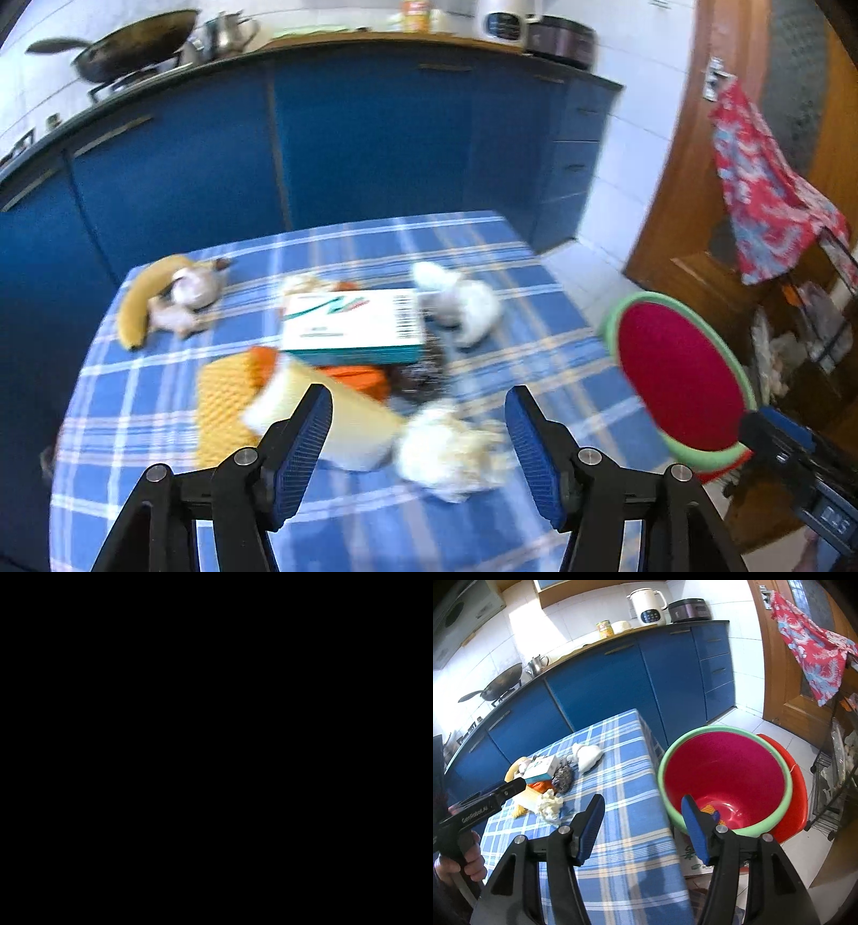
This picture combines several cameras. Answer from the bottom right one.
direct distance the blue plaid table at (629,859)–the red bucket at (725,771)	31.6 centimeters
farther from camera (the blue plaid table at (629,859) vs the red bucket at (725,771))	the red bucket
straight-line distance the point at (656,857) to the point at (612,774)	17.7 centimeters
